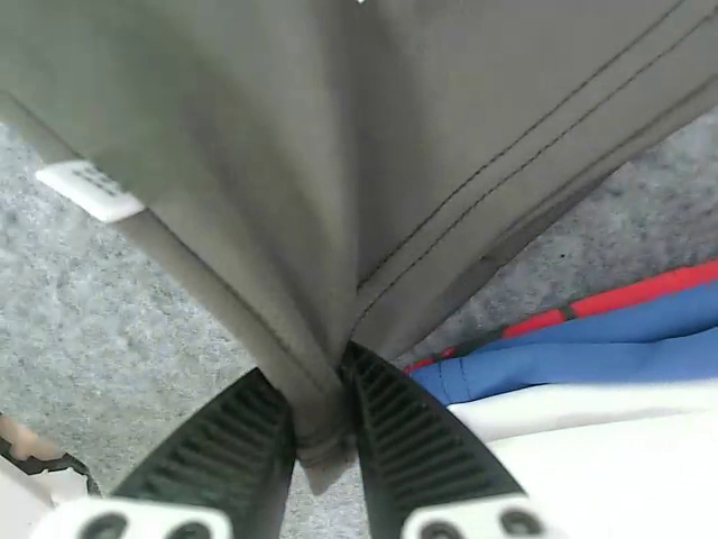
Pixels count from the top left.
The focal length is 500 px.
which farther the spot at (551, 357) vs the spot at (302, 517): spot at (302, 517)
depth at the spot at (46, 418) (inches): 9.0
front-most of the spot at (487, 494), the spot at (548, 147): spot at (487, 494)
